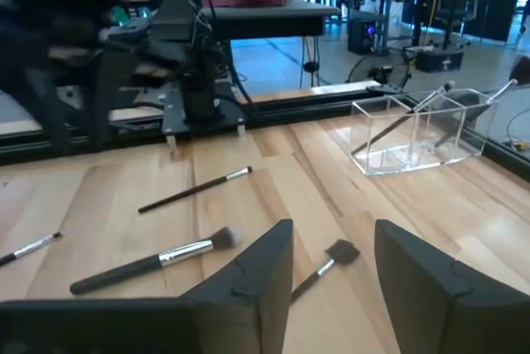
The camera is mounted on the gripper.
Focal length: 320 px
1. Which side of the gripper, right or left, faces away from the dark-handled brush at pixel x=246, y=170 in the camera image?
right
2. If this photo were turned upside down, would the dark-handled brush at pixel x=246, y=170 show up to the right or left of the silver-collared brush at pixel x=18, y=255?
left
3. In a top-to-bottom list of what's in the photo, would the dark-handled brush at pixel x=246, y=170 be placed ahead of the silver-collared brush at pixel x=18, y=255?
yes
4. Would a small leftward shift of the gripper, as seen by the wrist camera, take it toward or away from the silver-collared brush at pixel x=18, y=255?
toward
